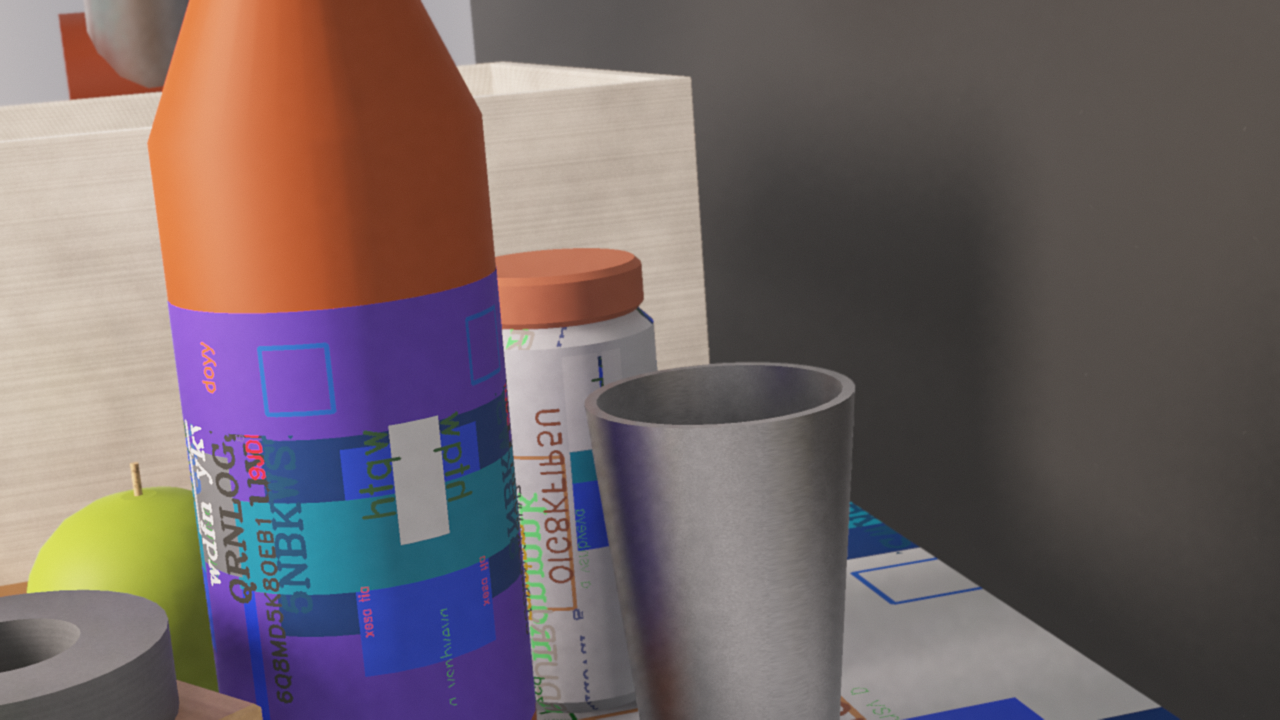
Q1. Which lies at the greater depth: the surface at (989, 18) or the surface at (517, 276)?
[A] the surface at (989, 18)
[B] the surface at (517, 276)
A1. [A]

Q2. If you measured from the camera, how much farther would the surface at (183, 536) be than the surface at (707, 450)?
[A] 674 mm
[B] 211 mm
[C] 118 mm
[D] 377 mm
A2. [C]

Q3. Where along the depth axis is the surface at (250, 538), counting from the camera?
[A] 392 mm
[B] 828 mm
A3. [A]

